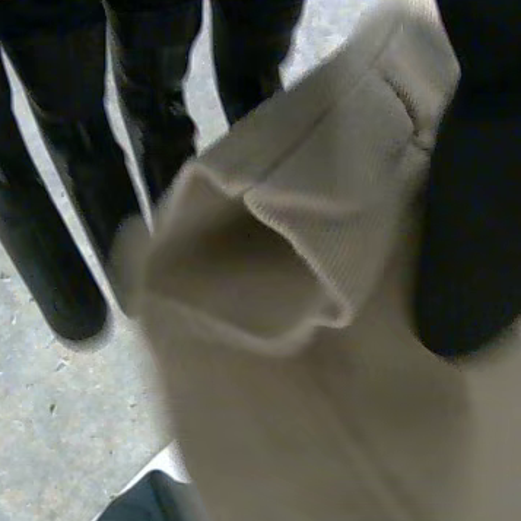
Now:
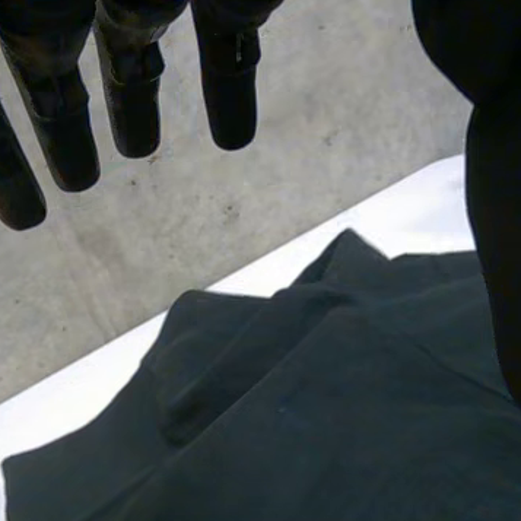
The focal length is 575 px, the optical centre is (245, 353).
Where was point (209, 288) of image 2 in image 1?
hidden
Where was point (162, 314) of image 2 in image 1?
hidden
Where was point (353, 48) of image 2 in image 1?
out of view
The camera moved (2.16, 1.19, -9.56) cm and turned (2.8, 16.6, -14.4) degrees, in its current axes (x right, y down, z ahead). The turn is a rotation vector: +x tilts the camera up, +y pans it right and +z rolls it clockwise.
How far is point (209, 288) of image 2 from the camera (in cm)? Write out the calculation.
In image 1: hidden, so can't triangulate
Estimated depth ~ 72.4 cm
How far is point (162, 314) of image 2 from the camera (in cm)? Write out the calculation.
In image 1: hidden, so can't triangulate
Estimated depth ~ 69.0 cm
